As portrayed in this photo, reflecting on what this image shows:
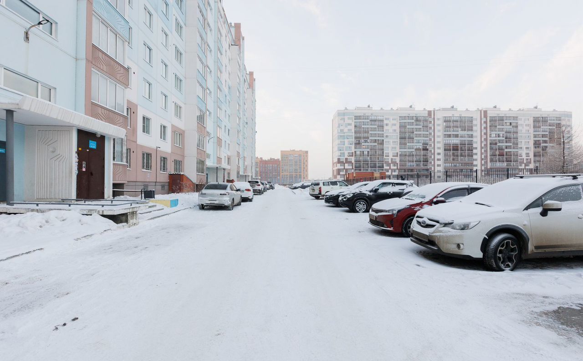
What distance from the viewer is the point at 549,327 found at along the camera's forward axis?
10.5 feet

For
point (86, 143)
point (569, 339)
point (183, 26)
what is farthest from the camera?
point (183, 26)

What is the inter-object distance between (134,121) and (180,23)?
14.2m

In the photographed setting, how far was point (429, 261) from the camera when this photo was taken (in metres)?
5.90

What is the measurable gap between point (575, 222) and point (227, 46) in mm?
58219

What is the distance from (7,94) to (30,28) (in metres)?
2.75

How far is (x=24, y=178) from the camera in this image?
38.1 ft

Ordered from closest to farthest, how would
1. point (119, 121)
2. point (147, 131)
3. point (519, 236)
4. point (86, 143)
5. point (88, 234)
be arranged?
point (519, 236) < point (88, 234) < point (86, 143) < point (119, 121) < point (147, 131)

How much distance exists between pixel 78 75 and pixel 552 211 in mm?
17084

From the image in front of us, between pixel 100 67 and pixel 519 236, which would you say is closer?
pixel 519 236

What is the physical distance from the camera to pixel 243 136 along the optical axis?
76.7m

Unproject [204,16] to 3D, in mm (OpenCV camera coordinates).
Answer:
(-10078, -19071, 35156)

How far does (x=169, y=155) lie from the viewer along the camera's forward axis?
89.6 ft

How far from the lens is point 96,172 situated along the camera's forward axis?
45.6 feet

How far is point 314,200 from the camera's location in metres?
26.1

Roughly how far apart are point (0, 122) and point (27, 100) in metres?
2.71

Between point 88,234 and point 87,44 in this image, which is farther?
point 87,44

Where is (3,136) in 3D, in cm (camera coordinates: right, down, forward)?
(-1014, -155, 1066)

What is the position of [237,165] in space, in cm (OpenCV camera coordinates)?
(-1122, -317, 6291)

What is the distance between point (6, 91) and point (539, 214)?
49.5ft

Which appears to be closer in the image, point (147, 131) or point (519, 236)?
point (519, 236)

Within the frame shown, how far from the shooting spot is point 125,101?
1678cm

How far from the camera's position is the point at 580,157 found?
3195 cm
